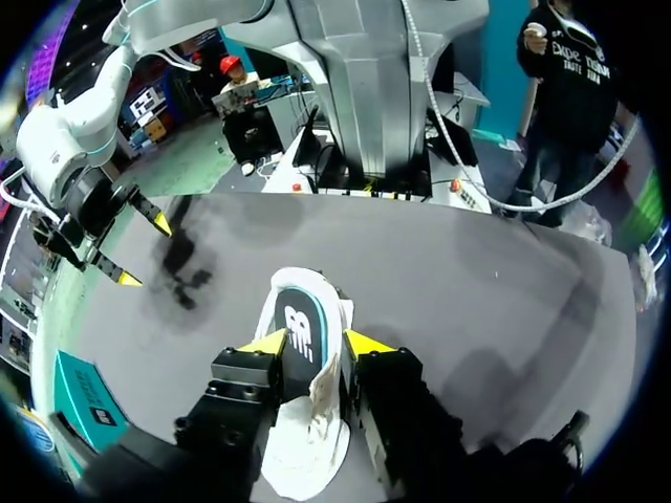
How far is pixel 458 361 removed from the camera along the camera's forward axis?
0.725 feet

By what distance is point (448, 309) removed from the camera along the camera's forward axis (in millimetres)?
260

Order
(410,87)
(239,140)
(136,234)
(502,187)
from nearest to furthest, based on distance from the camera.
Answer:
(410,87), (136,234), (502,187), (239,140)

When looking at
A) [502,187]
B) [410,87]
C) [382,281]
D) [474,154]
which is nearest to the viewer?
[382,281]

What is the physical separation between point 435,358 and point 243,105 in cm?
182.9

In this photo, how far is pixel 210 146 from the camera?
2.476 meters

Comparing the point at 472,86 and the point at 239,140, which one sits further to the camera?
the point at 239,140

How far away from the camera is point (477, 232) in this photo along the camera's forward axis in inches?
12.14

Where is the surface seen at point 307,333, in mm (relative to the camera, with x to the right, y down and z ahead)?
(-19, 82, 208)

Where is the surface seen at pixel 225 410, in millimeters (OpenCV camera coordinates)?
(-35, 55, 56)

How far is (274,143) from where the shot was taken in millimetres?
1733

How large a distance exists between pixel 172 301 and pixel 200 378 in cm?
17.4

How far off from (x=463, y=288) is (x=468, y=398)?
0.156 m

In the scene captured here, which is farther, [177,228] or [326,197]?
[177,228]

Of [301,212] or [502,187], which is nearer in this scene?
[301,212]

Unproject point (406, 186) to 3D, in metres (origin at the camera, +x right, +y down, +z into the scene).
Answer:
(0.265, -0.217, 0.686)

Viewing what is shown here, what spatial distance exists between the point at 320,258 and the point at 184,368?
1.006 feet

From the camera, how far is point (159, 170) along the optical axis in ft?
8.591

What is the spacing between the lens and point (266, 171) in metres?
1.790

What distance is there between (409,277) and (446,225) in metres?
0.116

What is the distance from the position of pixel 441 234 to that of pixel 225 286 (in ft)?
1.213

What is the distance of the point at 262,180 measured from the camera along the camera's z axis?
1.731m

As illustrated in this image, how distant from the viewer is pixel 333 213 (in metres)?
0.388
